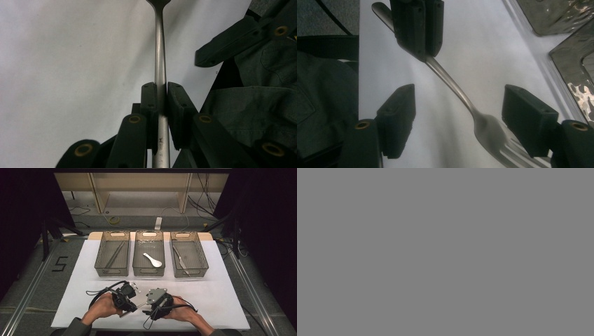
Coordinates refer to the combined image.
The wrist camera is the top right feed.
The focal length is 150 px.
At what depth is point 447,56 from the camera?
0.188 metres

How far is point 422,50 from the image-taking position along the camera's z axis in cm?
10.6

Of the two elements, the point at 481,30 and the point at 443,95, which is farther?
the point at 481,30

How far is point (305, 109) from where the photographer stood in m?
0.175

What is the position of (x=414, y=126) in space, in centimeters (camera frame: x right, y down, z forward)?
(-2.9, 4.2, 14.7)

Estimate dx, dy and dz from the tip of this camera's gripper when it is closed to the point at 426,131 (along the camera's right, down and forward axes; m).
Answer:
(-0.027, 0.039, 0.035)

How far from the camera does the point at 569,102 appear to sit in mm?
190

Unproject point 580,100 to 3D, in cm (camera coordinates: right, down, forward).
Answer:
(16.2, 2.0, 18.2)

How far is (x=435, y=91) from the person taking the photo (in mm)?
166

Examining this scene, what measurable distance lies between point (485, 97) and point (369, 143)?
0.456 ft

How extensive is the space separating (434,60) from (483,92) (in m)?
0.081

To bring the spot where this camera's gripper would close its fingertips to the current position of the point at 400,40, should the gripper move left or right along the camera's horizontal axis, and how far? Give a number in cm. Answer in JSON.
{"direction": "left", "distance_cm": 4.0}

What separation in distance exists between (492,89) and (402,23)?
4.94 inches

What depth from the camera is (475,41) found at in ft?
0.675

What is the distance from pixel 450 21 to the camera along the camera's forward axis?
21.3 centimetres

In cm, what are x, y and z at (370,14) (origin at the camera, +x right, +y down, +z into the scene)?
(-9.6, -8.9, 19.4)

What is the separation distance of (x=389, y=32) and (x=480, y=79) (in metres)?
0.125

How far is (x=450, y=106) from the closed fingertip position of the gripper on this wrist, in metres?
0.052

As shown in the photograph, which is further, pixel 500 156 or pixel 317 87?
pixel 317 87

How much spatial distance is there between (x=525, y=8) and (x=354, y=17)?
106.4 cm

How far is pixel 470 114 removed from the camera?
162 millimetres

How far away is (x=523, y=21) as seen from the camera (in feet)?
0.785

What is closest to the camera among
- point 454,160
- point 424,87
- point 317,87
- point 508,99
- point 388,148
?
point 388,148

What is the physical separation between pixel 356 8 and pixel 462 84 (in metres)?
1.145

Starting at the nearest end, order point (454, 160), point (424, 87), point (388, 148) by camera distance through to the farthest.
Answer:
1. point (388, 148)
2. point (454, 160)
3. point (424, 87)

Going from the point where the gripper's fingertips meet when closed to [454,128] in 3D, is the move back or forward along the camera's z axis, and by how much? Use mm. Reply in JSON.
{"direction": "forward", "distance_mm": 41}
